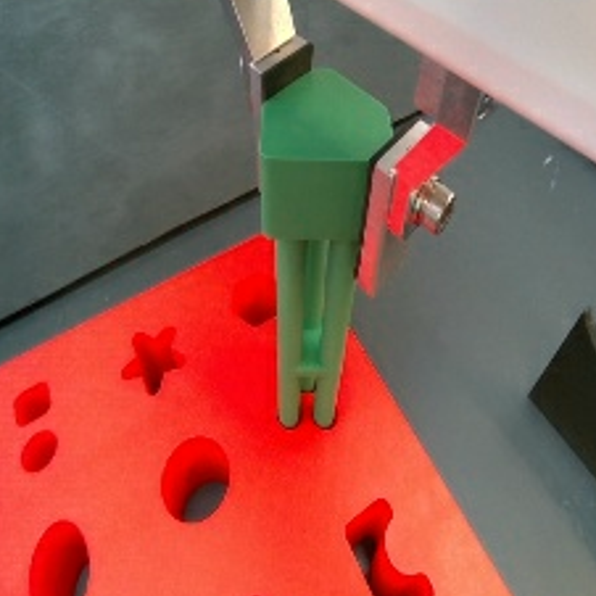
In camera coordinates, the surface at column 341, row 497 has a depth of 0.21 meters.
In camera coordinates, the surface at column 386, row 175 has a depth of 0.11 meters.
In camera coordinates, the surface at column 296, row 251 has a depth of 0.15 meters.
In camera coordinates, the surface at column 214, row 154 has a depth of 0.37 meters.
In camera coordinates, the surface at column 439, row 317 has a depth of 0.33 meters.
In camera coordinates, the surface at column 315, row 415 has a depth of 0.22 meters.
